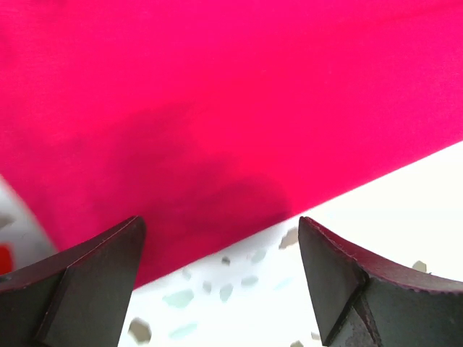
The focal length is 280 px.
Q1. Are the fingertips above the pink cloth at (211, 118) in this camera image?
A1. No.

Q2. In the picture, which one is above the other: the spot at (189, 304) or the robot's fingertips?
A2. The robot's fingertips.

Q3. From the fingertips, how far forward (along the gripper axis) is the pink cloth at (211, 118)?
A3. ~4.0 centimetres.

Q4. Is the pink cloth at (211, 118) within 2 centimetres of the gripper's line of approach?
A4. No.

